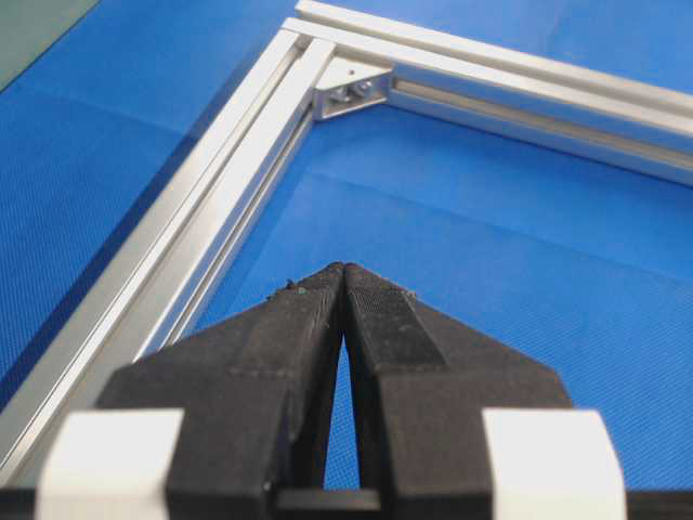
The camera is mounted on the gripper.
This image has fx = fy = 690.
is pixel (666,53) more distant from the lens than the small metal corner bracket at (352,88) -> yes
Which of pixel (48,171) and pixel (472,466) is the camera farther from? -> pixel (48,171)
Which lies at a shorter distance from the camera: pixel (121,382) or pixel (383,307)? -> pixel (121,382)
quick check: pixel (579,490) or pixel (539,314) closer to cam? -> pixel (579,490)
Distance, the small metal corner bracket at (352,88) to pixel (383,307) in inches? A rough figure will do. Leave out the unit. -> 8
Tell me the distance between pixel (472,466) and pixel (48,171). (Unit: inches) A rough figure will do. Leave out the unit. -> 11
